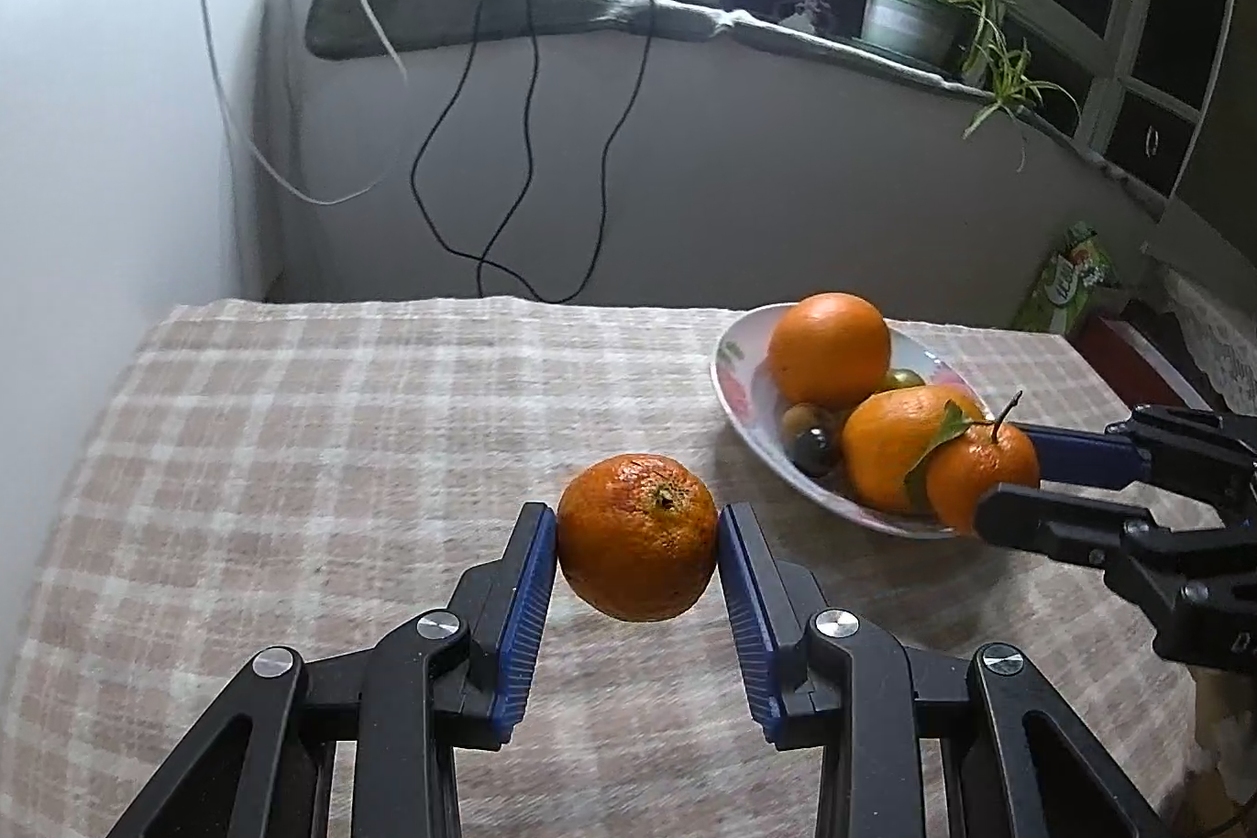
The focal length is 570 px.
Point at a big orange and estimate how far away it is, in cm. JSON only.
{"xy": [829, 353], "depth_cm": 27.1}
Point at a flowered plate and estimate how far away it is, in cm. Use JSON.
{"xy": [747, 394], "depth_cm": 28.9}
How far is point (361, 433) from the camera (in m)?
0.247
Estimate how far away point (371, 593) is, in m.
0.186
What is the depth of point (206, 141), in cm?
34.2
